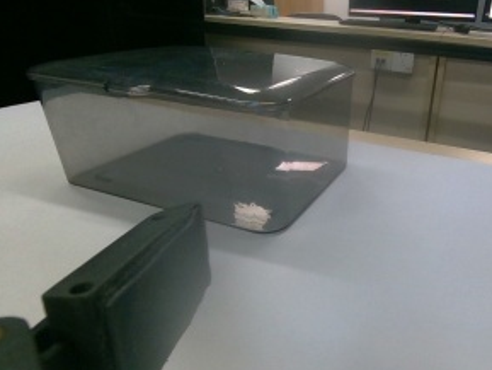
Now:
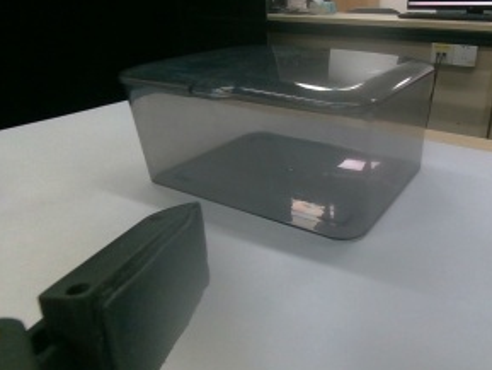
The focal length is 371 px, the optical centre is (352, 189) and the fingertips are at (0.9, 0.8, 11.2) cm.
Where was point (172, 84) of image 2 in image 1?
[88, 82]
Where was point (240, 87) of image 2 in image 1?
[158, 86]
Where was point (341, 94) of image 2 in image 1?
[259, 94]
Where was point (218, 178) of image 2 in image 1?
[141, 177]
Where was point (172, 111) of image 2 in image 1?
[89, 110]
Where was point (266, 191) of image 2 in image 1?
[189, 189]
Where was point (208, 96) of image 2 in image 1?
[126, 94]
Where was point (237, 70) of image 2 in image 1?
[158, 69]
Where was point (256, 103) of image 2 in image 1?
[173, 101]
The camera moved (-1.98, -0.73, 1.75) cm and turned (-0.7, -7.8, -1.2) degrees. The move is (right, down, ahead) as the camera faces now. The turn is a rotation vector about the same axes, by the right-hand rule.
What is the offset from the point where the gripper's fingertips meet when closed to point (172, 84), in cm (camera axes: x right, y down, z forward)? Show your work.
Match in image 1: (88, 82)
Lens distortion: small, but the parallax is too slight for a reliable depth
Estimated depth ≈ 27.5 cm
Right of the camera ≈ -13.5 cm
Down from the camera ≈ -7.9 cm
Offset = (right, down, depth) - fingertips = (-13.5, -7.9, 27.5) - (0.9, 0.8, 11.2) = (-14.4, -8.7, 16.3) cm
Between the fingers? no
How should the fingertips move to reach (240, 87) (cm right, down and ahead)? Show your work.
Match in image 1: (158, 86)
Lens distortion: small
With the camera's turn undone = (158, 86) rotated by (0.7, 7.8, 1.2) degrees = (220, 84)
Parallax in x = 220 - 240 = -20 px
Pixels from centre = 220 - 352 = -132 px
Depth = (focal length × move right - pixels from centre × move ahead) / parallax = (371 × (-1.98) - (-132) × 1.75) / (-20) = (-734.58 - (-231)) / (-20) = -503.58 / (-20) = 25.2 cm
Right of the camera = (x - centre x) × depth / focal length = (240 - 352) × 25.2 / 371 = -7.6 cm
Down from the camera = (y - centre y) × depth / focal length = (87 - 189) × 25.2 / 371 = -6.9 cm
Offset = (right, down, depth) - fingertips = (-7.6, -6.9, 25.2) - (0.9, 0.8, 11.2) = (-8.5, -7.7, 14.0) cm
Between the fingers? no
